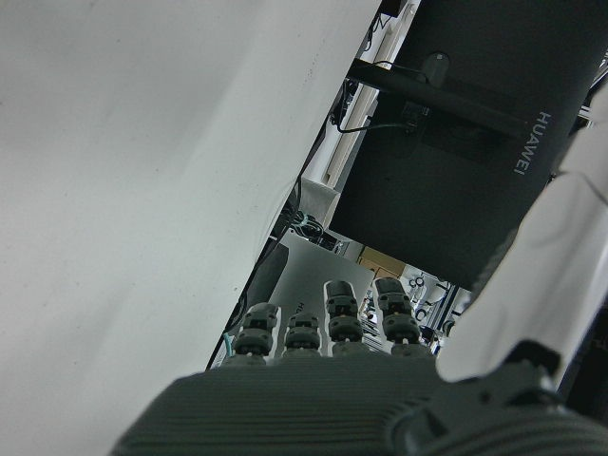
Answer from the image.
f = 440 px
(1) Which is nearer to the camera, would you say: the surface at (185, 313) or the surface at (37, 332)?
1) the surface at (185, 313)
2) the surface at (37, 332)
Solution: 2) the surface at (37, 332)
(2) Can you tell how far the surface at (25, 367) is from the camera?
1) 25.4 cm
2) 16.3 cm
3) 10.5 cm
Solution: 1) 25.4 cm
(3) distance camera the surface at (131, 400)
1) 89.1 cm
2) 40.7 cm
Solution: 2) 40.7 cm
